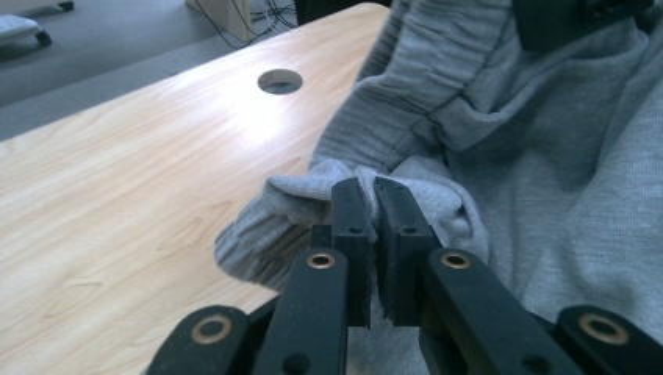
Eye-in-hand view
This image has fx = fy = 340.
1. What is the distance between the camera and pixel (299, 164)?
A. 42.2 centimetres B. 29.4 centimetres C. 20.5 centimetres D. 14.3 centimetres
B
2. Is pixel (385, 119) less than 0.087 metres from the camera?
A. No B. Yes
A
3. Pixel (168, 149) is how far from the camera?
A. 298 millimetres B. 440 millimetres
A
